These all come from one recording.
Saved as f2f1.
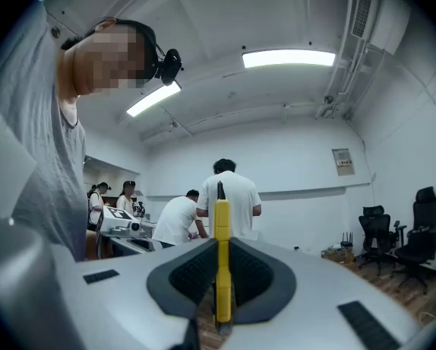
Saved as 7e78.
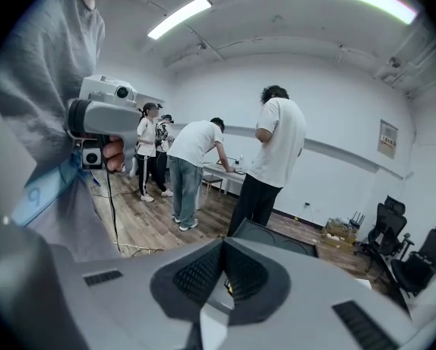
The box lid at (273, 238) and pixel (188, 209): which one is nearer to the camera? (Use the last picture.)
box lid at (273, 238)
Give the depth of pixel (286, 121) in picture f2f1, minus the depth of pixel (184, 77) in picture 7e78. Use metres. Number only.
-0.47
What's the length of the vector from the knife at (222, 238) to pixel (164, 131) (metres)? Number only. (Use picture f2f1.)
3.21
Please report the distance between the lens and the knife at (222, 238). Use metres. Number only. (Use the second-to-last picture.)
0.10
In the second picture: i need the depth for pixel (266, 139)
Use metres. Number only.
0.72
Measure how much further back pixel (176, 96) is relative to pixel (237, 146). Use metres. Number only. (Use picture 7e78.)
0.60
